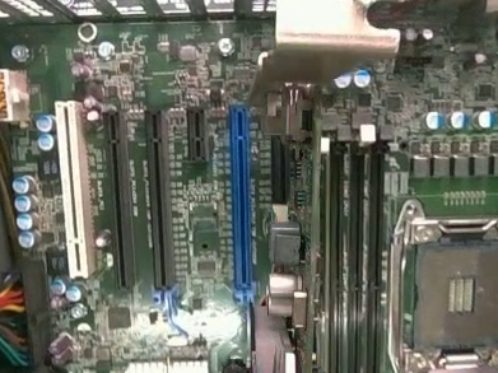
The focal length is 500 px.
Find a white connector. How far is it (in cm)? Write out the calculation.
Pixel: (77, 201)
Endpoints: (68, 102), (83, 276)
Apparent size = sqrt((83 - 68)^2 + (276 - 102)^2) = 175 px
True size: about 8.4 cm
Depth = focal length * true size / apparent size = 500 * 8.4 / 175 = 24.0 cm
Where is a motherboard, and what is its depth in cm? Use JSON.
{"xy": [172, 215], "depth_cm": 25.7}
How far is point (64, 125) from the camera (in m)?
0.236
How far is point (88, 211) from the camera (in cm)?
25.1
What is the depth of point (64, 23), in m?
0.240
